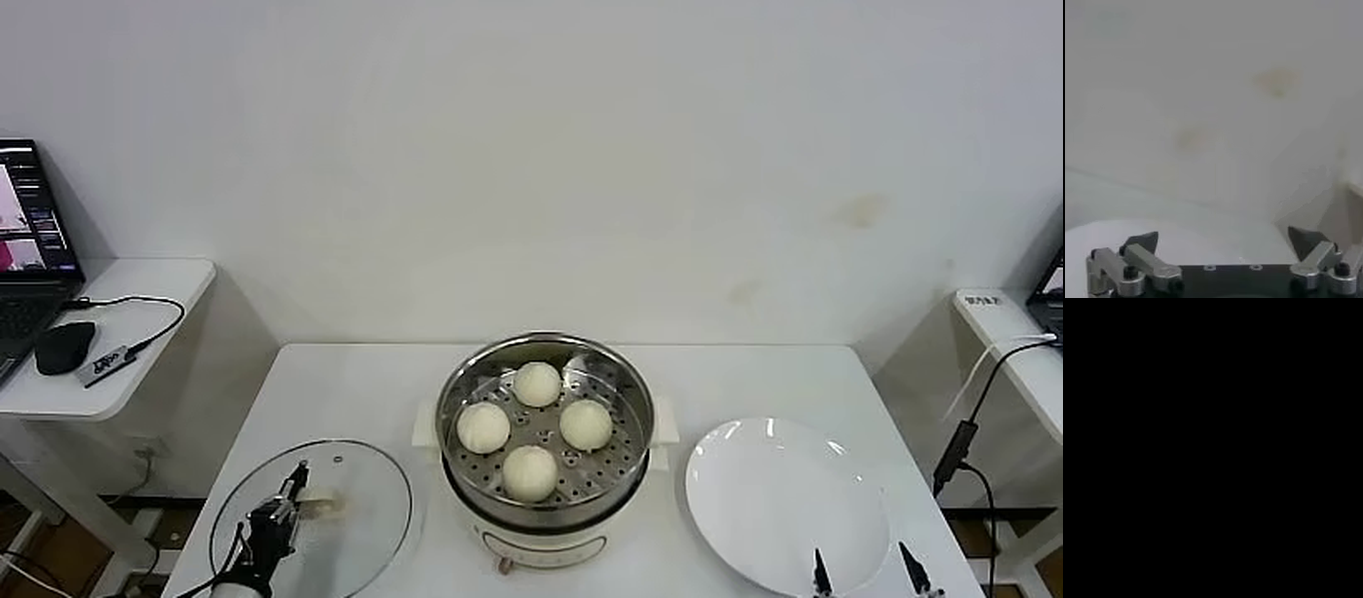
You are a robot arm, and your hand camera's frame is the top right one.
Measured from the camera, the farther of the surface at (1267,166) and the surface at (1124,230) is the surface at (1267,166).
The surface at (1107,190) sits 68 cm from the camera.
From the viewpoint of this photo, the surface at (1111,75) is 70 cm away.
